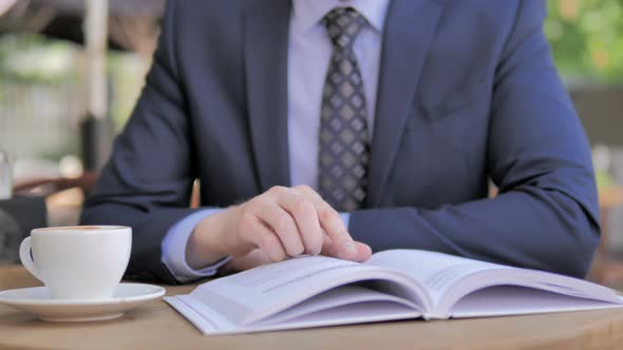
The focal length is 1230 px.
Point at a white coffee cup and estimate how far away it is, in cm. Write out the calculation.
Location: (78, 259)
Edges: (21, 259), (129, 259)
Size in the image = 129 - 21 = 108 px
Actual size: about 8.3 cm
Distance from the camera = focal length * actual size / size in the image = 1230 * 8.3 / 108 = 94.5 cm
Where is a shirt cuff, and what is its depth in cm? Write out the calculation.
Location: (180, 249)
Edges: (185, 282), (189, 215)
Size in the image = sqrt((189 - 185)^2 + (282 - 215)^2) = 67 px
Actual size: about 6.5 cm
Distance from the camera = focal length * actual size / size in the image = 1230 * 6.5 / 67 = 119.3 cm
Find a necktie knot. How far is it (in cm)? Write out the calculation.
Location: (343, 25)
Edges: (338, 47), (347, 7)
Size in the image = sqrt((347 - 338)^2 + (47 - 7)^2) = 41 px
Actual size: about 4.9 cm
Distance from the camera = focal length * actual size / size in the image = 1230 * 4.9 / 41 = 147.0 cm
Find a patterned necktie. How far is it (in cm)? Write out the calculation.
Location: (343, 117)
Edges: (343, 10), (343, 210)
Size in the image = 210 - 10 = 200 px
Actual size: about 23.3 cm
Distance from the camera = focal length * actual size / size in the image = 1230 * 23.3 / 200 = 143.3 cm
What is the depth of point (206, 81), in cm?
147.9
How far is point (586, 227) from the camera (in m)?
1.241
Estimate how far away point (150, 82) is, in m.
1.525
